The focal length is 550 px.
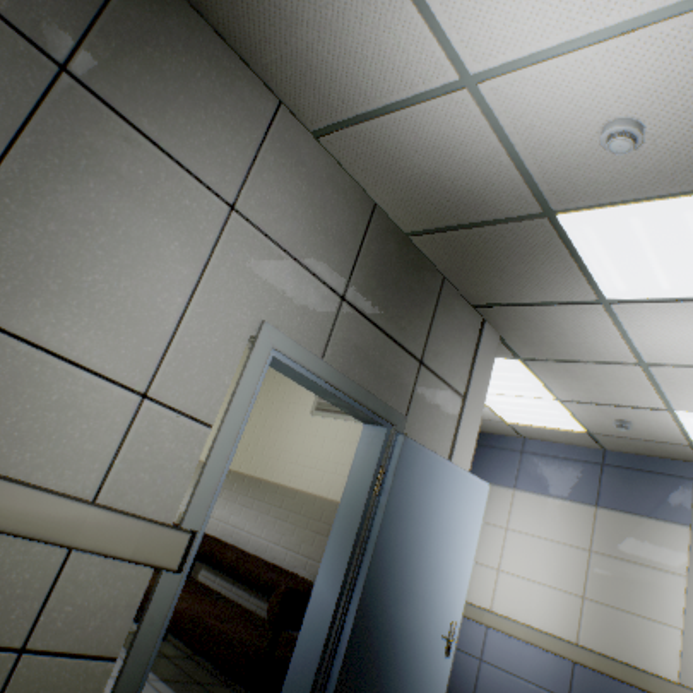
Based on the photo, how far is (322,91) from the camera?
106 inches

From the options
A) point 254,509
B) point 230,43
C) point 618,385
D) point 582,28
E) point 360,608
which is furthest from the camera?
point 254,509

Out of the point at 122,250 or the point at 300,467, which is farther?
the point at 300,467

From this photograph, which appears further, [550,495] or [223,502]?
[550,495]

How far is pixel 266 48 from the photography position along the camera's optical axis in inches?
99.7

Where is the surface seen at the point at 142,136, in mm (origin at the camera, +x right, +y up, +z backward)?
(-888, 921, -2294)

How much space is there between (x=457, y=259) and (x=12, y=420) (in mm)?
2832

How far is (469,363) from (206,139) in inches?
108

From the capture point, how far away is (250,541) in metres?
5.12

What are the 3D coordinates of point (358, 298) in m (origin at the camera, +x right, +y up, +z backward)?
(0.07, 0.31, -3.39)

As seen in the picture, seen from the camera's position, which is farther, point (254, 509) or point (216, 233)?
point (254, 509)

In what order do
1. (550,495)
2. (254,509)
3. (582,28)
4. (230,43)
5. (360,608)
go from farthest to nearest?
(550,495) > (254,509) > (360,608) > (230,43) > (582,28)

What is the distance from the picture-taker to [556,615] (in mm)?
6415

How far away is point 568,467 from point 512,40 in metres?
5.96

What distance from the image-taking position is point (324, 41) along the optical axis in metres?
2.40

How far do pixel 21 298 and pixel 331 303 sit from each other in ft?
5.45

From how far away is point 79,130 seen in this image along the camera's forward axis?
209cm

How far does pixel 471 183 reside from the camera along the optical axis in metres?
3.01

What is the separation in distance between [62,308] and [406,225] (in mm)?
2225

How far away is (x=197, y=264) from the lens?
2523 millimetres

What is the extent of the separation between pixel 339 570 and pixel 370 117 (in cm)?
260

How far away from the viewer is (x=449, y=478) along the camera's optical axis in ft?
12.8

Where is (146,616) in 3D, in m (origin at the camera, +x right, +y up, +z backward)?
(-0.85, -1.13, -2.37)
